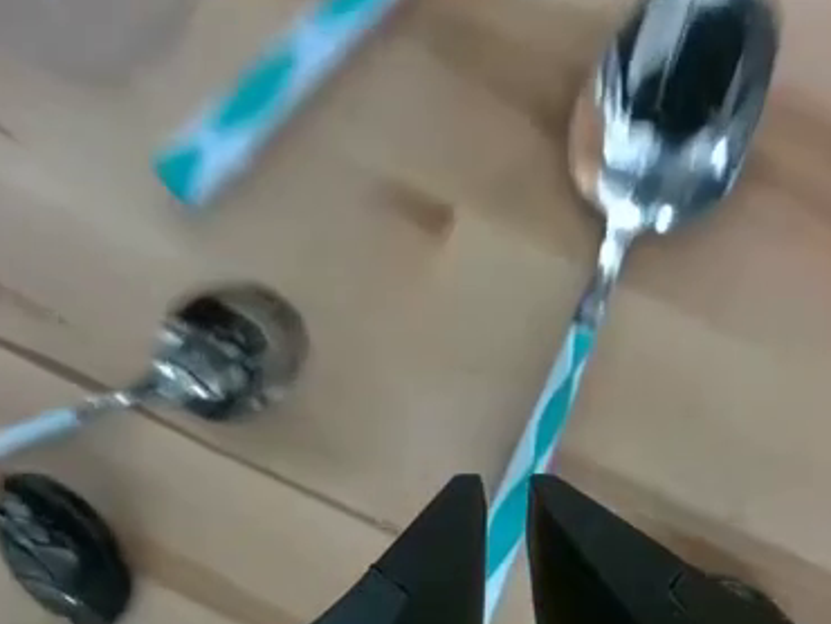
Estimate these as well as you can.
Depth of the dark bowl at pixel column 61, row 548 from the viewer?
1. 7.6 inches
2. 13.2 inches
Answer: 1
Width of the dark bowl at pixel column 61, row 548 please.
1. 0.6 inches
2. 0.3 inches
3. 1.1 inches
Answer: 3
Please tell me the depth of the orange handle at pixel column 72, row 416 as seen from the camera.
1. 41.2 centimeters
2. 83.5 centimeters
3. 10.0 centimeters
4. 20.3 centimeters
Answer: 4
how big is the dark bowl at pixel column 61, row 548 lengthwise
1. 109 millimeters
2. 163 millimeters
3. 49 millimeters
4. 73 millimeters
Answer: 3
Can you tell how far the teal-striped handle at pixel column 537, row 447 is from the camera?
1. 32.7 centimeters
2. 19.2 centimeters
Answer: 2
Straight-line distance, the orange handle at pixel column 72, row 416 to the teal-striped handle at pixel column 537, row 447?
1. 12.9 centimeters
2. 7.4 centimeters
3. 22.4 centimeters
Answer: 1
